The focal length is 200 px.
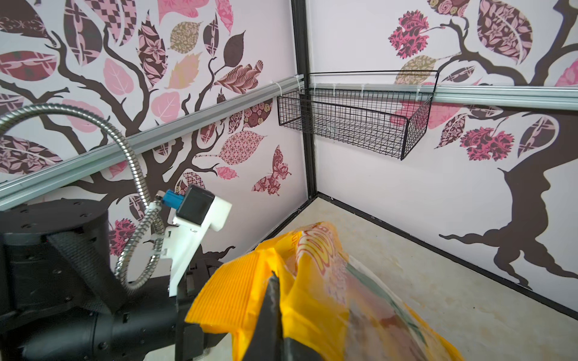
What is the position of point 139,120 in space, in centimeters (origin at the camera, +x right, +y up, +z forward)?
(-28.9, 9.7, 41.4)

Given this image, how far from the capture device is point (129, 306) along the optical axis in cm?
17.4

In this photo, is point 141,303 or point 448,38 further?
point 448,38

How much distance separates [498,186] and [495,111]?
0.17 m

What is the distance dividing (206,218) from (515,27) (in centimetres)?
58.0

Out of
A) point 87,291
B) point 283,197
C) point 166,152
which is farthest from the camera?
point 283,197

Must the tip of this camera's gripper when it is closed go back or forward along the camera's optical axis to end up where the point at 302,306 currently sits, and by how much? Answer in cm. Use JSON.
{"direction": "back", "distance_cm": 2.2}

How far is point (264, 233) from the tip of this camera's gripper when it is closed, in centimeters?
71.3

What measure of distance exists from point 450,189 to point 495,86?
25.0 cm

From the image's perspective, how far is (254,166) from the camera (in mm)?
660

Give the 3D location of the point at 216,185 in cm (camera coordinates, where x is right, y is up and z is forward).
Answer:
(-18.3, -3.9, 58.4)

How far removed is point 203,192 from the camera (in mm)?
198

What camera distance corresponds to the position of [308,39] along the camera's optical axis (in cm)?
62.9

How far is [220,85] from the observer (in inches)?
20.05

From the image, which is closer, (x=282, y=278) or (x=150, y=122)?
(x=282, y=278)

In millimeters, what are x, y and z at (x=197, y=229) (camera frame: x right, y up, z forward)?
(-79, -52, 194)

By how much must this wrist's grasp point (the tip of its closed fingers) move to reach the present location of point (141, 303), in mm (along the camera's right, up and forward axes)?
(-120, -58, 83)

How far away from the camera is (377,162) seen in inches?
25.77

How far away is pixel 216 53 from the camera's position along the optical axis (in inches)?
19.02

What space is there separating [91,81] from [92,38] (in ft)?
0.21

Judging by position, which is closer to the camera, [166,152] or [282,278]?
[282,278]

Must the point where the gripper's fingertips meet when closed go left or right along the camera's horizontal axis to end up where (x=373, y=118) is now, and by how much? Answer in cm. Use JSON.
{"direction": "right", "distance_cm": 26.6}

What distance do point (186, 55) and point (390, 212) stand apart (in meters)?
0.73

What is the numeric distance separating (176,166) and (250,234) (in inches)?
14.16

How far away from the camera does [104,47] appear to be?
35.1 centimetres

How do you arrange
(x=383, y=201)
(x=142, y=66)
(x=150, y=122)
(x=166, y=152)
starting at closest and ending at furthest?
(x=142, y=66), (x=150, y=122), (x=166, y=152), (x=383, y=201)

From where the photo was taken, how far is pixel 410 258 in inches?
22.99
